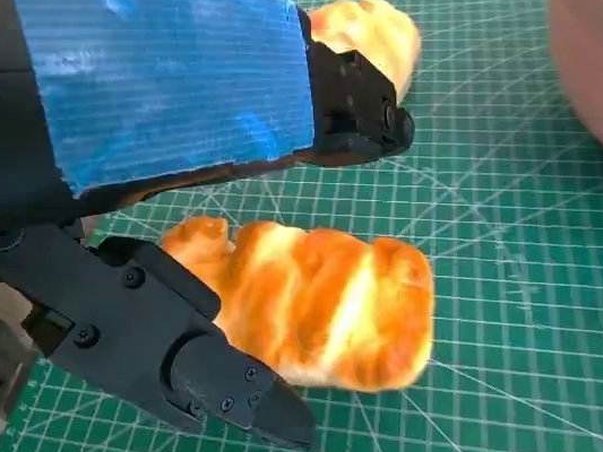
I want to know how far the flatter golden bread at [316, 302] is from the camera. 15 cm
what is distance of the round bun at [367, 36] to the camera 22 cm
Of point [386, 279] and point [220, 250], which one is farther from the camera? Point [220, 250]
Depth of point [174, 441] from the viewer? 17 cm
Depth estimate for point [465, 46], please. 27 cm
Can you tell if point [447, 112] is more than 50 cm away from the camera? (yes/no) No
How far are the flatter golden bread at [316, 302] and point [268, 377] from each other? 5 cm
